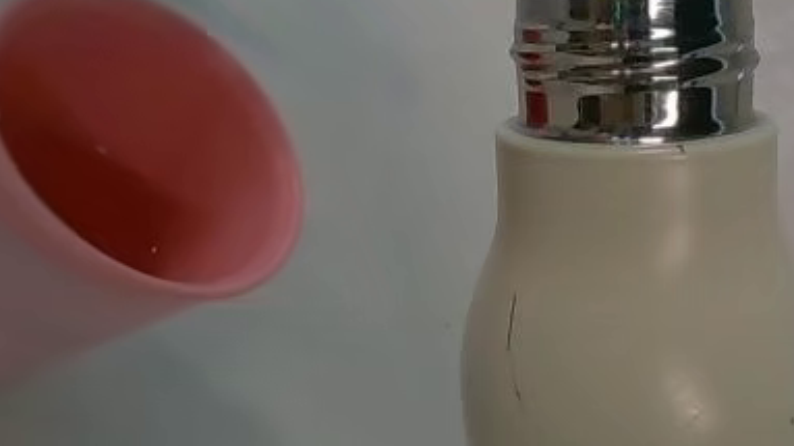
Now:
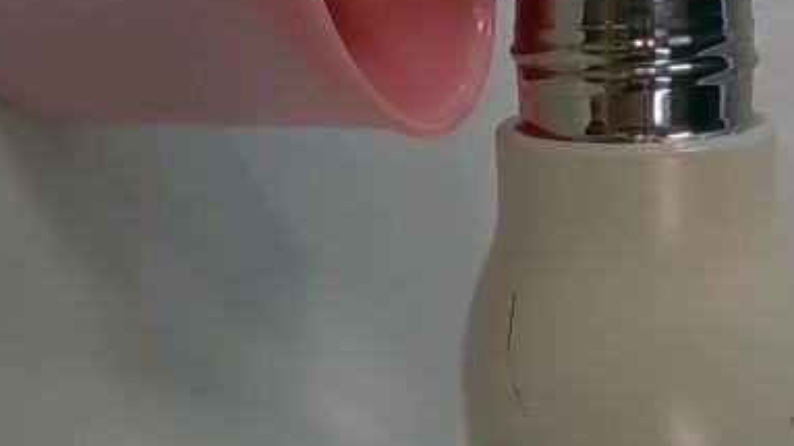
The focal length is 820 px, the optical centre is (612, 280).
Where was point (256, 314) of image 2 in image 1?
out of view
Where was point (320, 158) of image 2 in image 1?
[268, 335]
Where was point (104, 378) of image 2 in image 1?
out of view
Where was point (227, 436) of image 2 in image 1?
out of view
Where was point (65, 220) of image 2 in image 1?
out of view
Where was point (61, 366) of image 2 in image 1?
out of view
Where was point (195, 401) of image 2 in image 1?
out of view
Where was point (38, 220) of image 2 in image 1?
out of view
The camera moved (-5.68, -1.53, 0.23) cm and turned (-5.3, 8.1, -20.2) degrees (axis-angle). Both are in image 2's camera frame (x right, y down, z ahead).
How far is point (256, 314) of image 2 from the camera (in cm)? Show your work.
Same point in image 1: out of view, so can't triangulate
Depth by eye: about 22.0 cm
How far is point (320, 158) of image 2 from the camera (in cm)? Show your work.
Same point in image 1: (268, 335)
Lens distortion: small
Without the rotation = (268, 335) rotated by (5.3, -8.1, 20.2) degrees = (138, 109)
Disparity in x = 138 - 320 = -182 px
Pixels from centre = 138 - 612 = -474 px
Depth = (focal length * move right - pixels from centre * move ahead) / disparity = (820 * (-5.68) - (-474) * 0.23) / (-182) = (-4657.6 - (-109.02)) / (-182) = -4548.58 / (-182) = 25.0 cm
